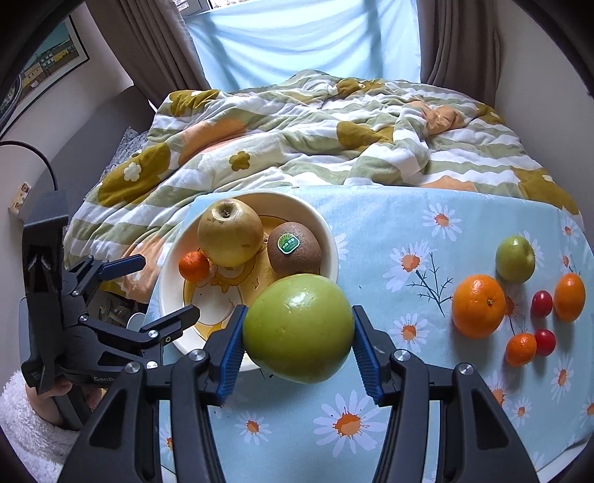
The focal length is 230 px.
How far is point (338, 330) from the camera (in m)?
0.090
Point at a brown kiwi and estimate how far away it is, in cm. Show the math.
Position in the image: (304, 259)
Endpoints: (267, 251), (320, 246)
Apparent span = √((320 − 267)² + (251 − 246)²) = 53 px
True span ≈ 4.9 cm
Distance = focal length × true span / apparent span = 230 × 4.9 / 53 = 21.3 cm
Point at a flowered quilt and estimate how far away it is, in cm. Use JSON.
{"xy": [316, 128], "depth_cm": 60.5}
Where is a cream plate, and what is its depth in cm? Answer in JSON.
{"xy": [225, 289], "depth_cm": 24.0}
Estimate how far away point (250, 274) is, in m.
0.243
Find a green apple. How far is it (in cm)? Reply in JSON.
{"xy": [300, 324], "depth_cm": 8.8}
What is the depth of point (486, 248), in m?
0.201
